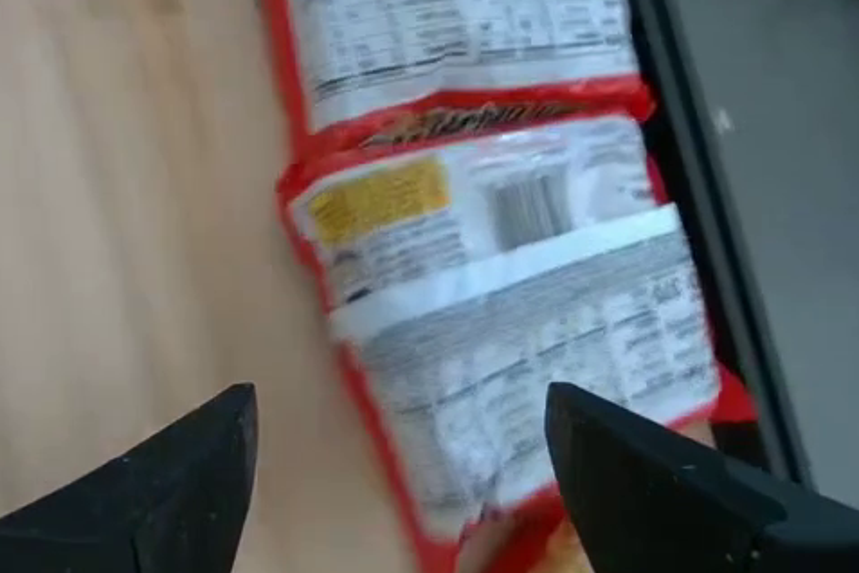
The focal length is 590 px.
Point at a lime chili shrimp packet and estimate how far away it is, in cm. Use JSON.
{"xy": [420, 58], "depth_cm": 16.3}
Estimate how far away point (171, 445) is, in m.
0.078
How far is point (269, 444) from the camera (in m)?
0.166
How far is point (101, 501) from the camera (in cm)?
6.3
